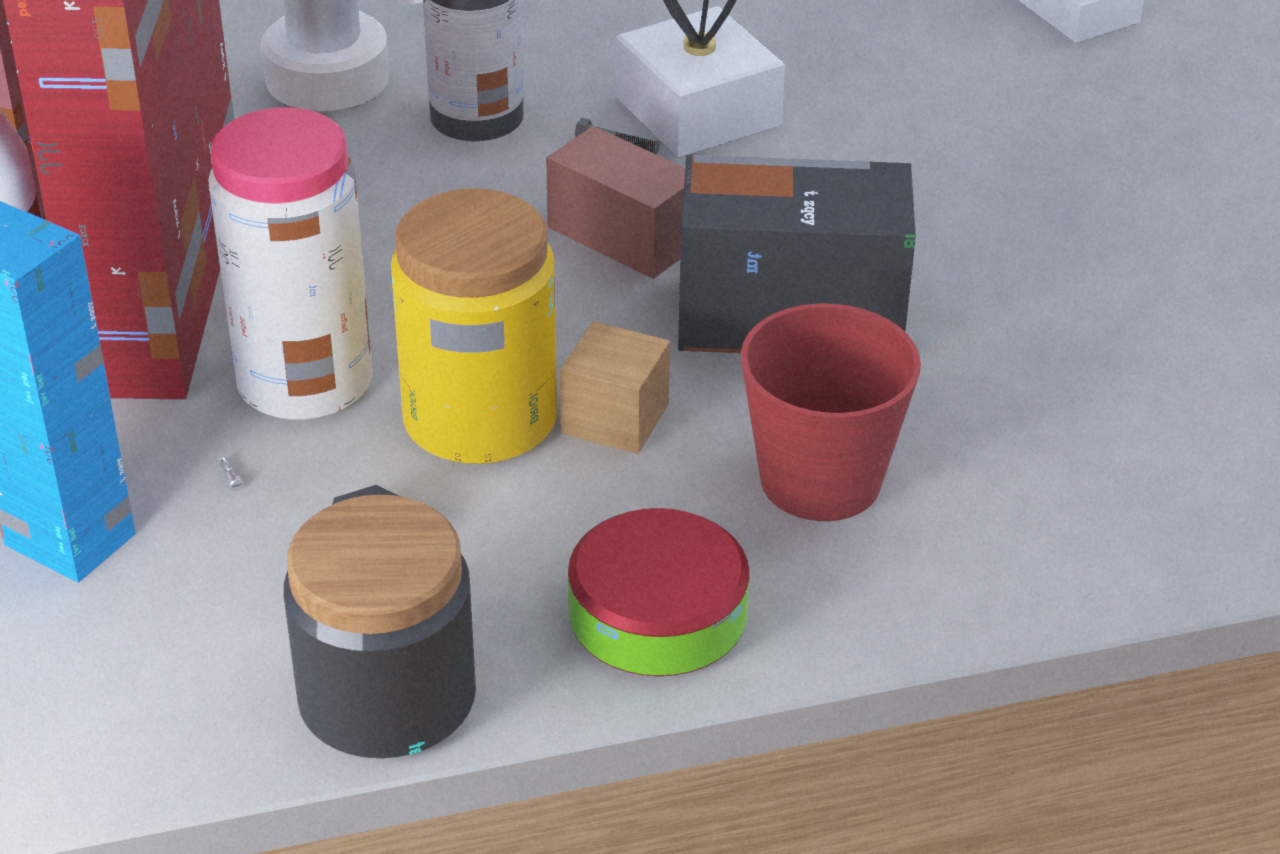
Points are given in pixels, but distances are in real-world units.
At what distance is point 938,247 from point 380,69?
0.369 metres

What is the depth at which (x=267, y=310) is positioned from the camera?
3.731 ft

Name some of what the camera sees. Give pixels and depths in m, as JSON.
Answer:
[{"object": "block", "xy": [617, 200], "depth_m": 1.271}, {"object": "box", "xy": [55, 406], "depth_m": 1.034}]

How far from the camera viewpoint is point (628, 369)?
1.157m

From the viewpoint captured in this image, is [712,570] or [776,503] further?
[776,503]

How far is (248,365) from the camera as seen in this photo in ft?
3.840

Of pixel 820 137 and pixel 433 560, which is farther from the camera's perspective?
pixel 820 137

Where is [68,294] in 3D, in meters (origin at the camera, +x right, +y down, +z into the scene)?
(-0.254, -0.059, 1.013)

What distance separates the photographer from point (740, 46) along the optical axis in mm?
1387

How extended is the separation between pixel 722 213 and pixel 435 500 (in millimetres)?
214

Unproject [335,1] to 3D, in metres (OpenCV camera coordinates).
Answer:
(-0.185, -0.258, 1.380)

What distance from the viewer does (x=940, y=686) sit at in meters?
1.061

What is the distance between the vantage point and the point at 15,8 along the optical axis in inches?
41.30

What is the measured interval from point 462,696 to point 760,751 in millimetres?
145

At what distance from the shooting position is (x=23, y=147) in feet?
3.700

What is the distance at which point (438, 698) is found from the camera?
99.8 centimetres

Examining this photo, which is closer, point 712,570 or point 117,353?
point 712,570

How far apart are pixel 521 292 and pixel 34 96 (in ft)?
0.815
